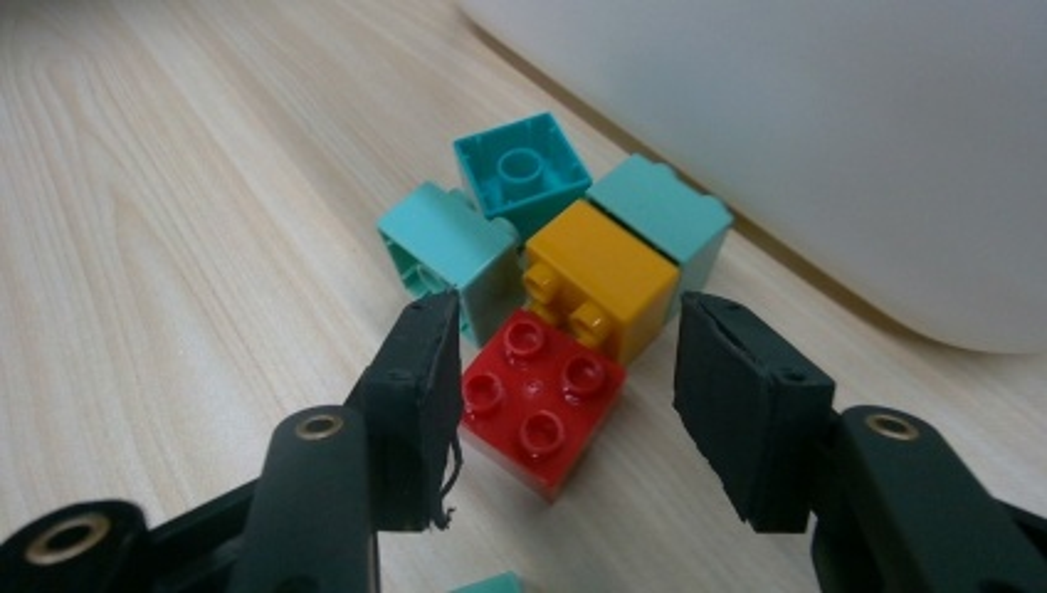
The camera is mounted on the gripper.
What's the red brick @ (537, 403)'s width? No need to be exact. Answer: 3 cm.
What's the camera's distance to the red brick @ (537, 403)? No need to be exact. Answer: 12 cm.
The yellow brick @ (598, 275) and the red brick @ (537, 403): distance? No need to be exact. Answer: 3 cm.
